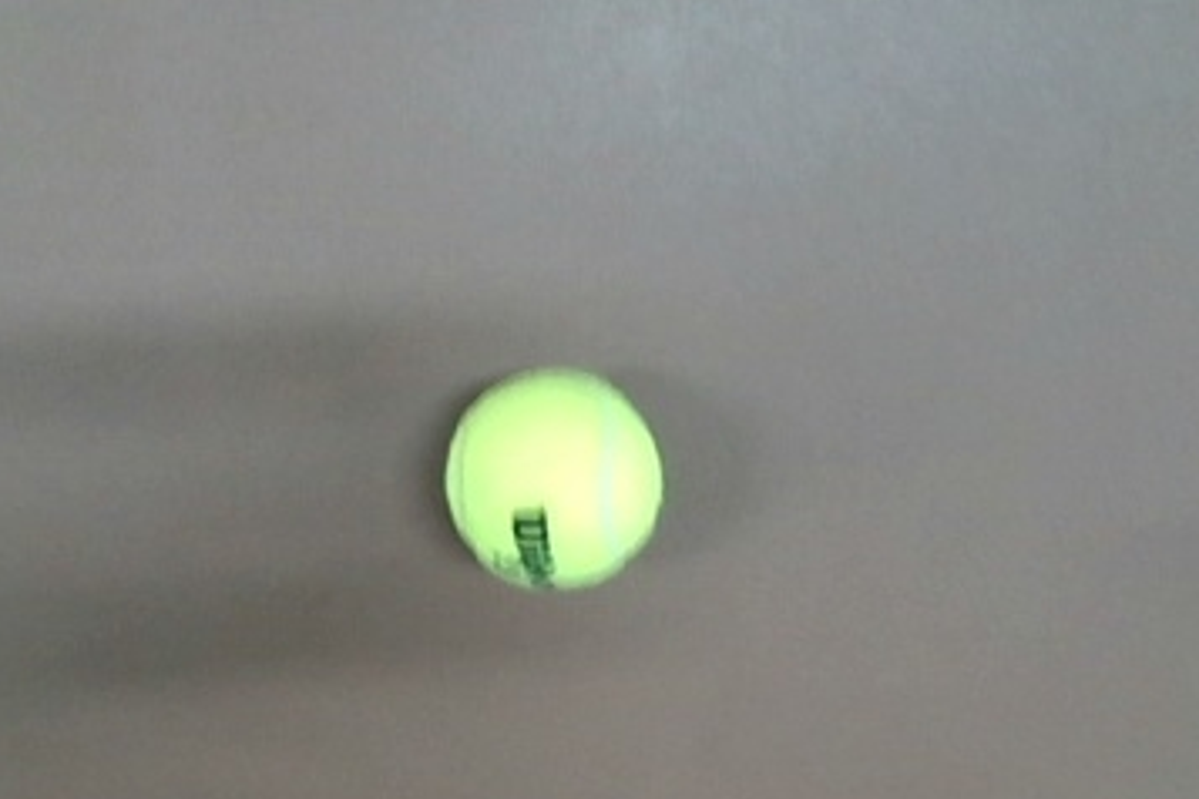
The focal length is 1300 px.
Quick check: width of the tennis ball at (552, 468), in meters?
0.065 m.

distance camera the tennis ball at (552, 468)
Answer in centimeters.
38.7 cm.

